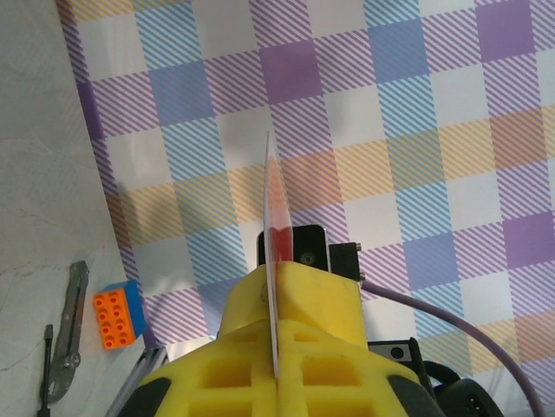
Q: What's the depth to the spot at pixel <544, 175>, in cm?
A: The camera is 57.4 cm from the spot at pixel <544, 175>.
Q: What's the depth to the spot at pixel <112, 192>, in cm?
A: The camera is 54.4 cm from the spot at pixel <112, 192>.
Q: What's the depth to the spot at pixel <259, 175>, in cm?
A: The camera is 55.4 cm from the spot at pixel <259, 175>.
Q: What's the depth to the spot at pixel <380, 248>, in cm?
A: The camera is 57.5 cm from the spot at pixel <380, 248>.
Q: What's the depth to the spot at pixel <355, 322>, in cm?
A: The camera is 10.6 cm from the spot at pixel <355, 322>.
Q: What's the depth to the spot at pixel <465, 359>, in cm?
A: The camera is 60.1 cm from the spot at pixel <465, 359>.
